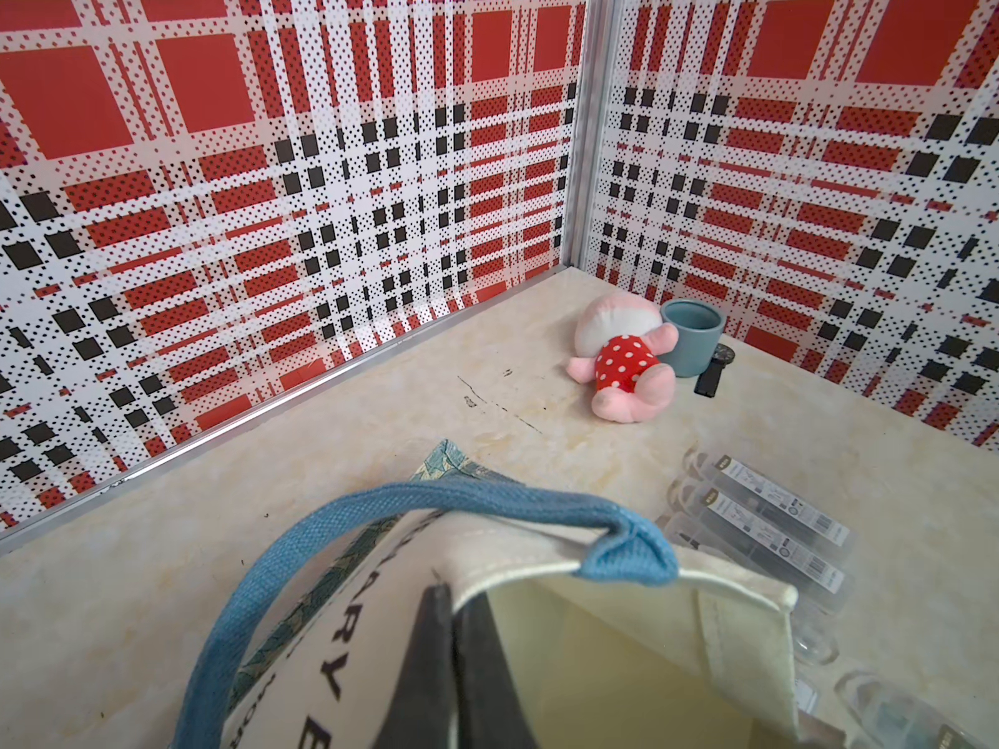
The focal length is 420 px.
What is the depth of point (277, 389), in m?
0.617
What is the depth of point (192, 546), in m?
0.429
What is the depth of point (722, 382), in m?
0.562
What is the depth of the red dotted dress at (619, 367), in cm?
47.3
